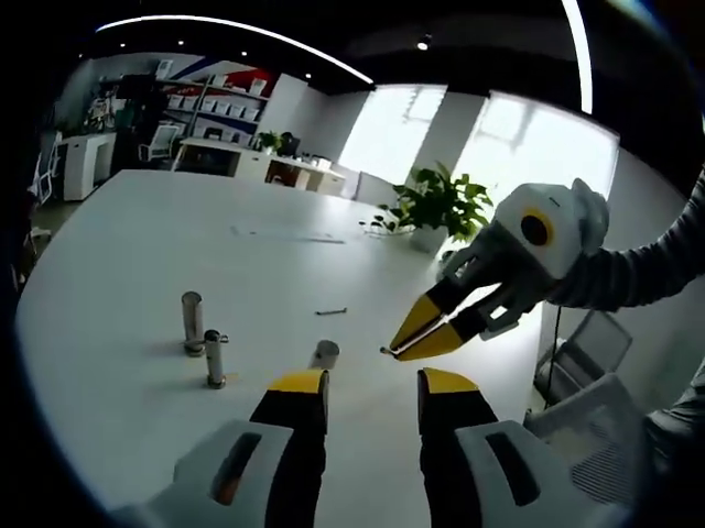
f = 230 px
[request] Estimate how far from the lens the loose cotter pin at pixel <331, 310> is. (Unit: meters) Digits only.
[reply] 0.33
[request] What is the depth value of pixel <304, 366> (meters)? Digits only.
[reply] 0.23
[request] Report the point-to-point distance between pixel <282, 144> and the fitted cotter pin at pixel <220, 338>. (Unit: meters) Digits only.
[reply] 3.63
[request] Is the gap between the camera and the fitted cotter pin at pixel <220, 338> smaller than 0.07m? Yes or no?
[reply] No
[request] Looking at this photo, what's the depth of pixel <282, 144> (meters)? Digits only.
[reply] 2.98
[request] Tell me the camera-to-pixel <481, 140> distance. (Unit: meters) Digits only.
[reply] 2.30
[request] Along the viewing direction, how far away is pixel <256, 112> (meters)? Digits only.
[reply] 3.71
